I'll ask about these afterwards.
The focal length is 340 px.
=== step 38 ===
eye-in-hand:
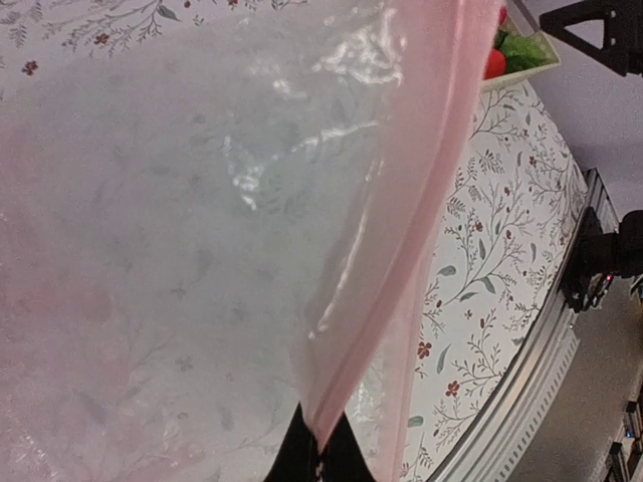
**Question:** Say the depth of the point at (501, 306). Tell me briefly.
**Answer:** Looks like 35.6 cm.

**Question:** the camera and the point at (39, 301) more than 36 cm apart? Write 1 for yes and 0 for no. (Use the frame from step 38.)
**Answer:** 0

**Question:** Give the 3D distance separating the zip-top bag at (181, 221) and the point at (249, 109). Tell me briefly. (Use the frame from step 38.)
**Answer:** It's about 11.4 cm.

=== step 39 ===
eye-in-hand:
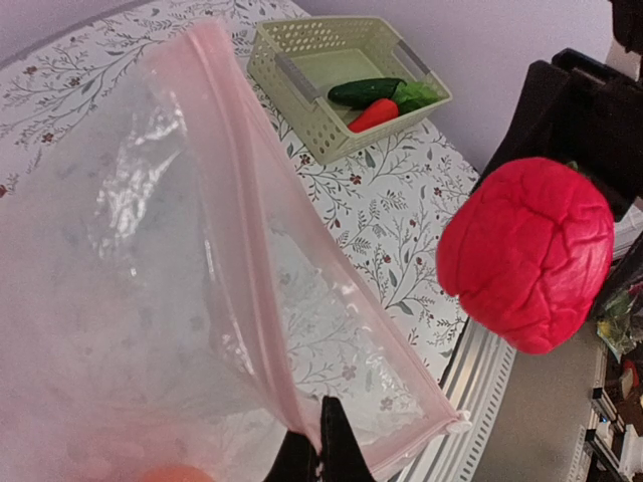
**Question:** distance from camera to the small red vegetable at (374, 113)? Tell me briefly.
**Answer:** The depth is 47.6 cm.

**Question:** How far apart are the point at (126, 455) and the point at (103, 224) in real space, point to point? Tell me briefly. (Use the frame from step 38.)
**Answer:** I get 18.1 cm.

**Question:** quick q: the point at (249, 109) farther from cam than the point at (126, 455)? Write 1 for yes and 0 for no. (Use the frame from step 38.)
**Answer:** 1

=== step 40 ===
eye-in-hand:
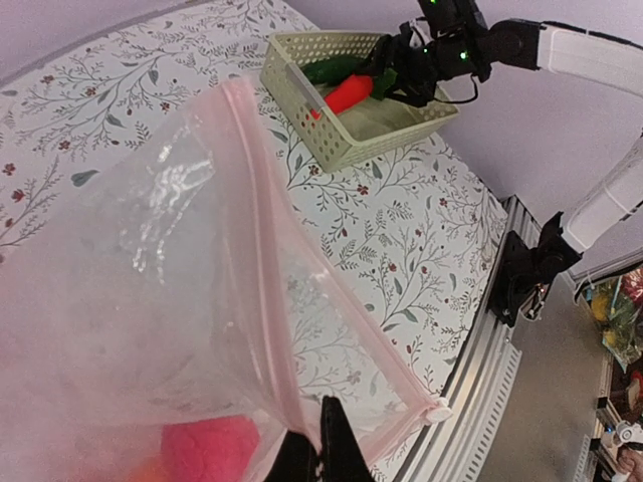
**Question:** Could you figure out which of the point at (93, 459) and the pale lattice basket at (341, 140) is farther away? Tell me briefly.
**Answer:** The pale lattice basket at (341, 140), it's more distant.

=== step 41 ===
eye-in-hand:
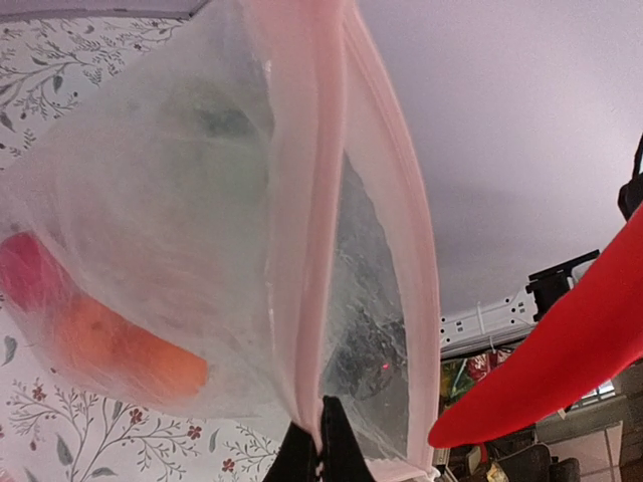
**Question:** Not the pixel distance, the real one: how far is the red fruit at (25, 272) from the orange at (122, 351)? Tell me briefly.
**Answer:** Close to 12.5 cm.

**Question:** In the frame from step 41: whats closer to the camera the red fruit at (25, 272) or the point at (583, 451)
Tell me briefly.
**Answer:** Looks like the red fruit at (25, 272).

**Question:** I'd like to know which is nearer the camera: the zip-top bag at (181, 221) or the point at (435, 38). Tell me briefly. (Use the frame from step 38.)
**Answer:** The zip-top bag at (181, 221) is nearer the lens.

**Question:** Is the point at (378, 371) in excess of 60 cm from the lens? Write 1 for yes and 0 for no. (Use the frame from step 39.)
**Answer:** 0

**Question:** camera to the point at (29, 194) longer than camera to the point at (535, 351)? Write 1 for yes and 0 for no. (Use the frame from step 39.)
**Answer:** 1

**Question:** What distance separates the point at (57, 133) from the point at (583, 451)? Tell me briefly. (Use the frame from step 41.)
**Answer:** Looks like 429.7 cm.

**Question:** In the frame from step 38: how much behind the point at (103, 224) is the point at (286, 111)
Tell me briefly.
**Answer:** Roughly 7.0 cm.

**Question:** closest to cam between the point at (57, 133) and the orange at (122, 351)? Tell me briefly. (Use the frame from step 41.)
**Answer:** The closer one is the orange at (122, 351).

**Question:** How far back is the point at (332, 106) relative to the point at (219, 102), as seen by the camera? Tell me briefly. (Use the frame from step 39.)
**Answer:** Depth difference is 8.9 cm.

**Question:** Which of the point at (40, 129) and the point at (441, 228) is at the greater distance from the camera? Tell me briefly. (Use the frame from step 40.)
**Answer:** The point at (441, 228) is deeper.

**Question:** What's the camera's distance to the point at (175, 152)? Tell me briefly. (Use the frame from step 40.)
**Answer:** I'd say 35.6 cm.

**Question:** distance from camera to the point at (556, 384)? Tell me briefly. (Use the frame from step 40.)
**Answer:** It's about 50.6 cm away.

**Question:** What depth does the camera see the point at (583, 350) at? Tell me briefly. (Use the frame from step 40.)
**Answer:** About 59.3 cm from the camera.

